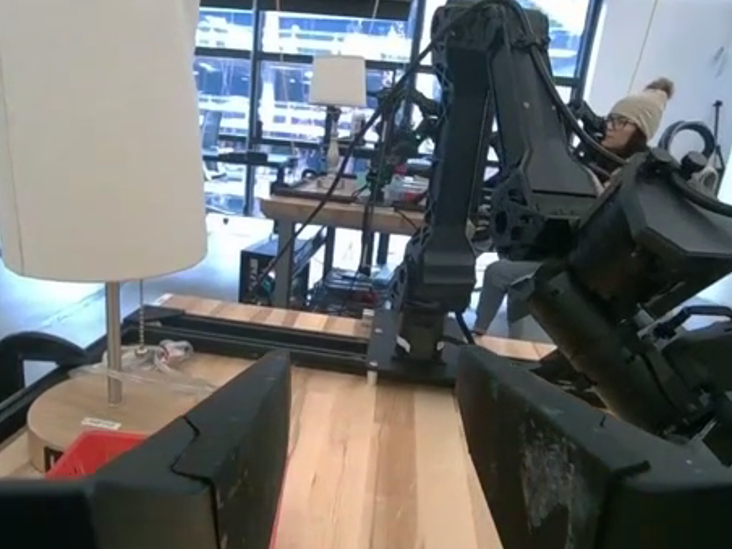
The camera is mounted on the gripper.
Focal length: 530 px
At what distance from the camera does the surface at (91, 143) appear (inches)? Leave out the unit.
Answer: 13
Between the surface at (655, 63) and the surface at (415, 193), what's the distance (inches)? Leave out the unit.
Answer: 115
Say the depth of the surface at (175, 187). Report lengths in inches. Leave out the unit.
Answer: 15
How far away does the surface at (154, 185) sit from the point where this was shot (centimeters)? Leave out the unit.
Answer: 36
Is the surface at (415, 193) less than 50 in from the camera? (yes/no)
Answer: No
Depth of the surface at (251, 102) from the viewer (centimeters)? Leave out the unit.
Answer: 386
